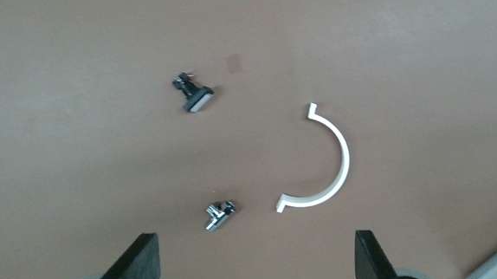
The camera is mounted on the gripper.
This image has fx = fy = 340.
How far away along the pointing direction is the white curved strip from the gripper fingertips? 0.402 meters
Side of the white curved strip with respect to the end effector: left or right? right
